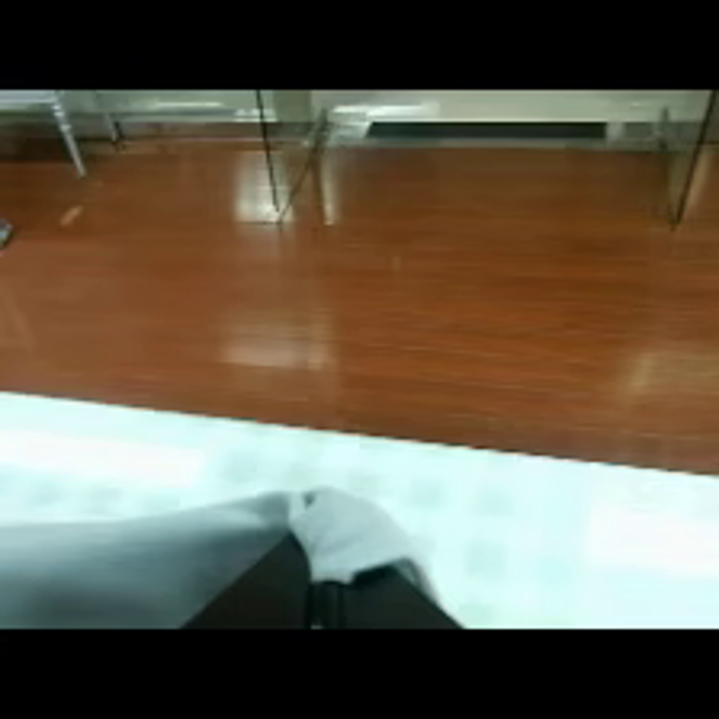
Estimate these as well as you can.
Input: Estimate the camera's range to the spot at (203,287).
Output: 1.89 m
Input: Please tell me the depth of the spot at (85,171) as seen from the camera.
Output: 2.42 m
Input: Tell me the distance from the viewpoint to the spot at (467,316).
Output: 1.71 m
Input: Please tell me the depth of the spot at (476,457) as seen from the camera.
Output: 0.85 m
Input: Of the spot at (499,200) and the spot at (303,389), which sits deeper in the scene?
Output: the spot at (499,200)
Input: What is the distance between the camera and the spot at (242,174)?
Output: 2.29 m
